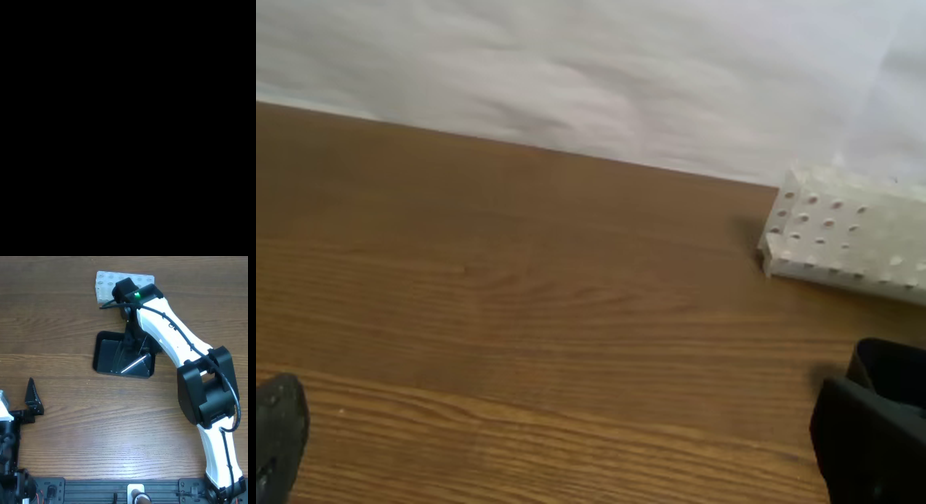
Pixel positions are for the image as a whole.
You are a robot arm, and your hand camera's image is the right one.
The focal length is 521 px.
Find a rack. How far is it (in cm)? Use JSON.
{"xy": [887, 240], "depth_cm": 45.2}
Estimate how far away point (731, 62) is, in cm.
56.6
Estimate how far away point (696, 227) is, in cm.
52.3
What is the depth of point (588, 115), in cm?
60.6
